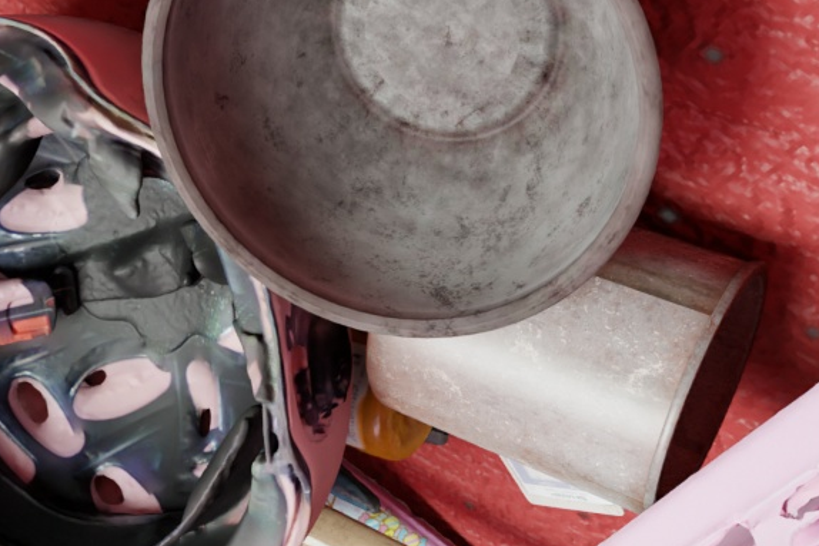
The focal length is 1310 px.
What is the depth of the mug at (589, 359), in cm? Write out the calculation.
Endpoints: (369, 336), (691, 475)
Actual size ≈ 12.1 cm
Size in the image = √((691 − 369)² + (475 − 336)²) = 351 px
Depth = focal length × actual size / size in the image = 1310 × 12.1 / 351 = 45.2 cm
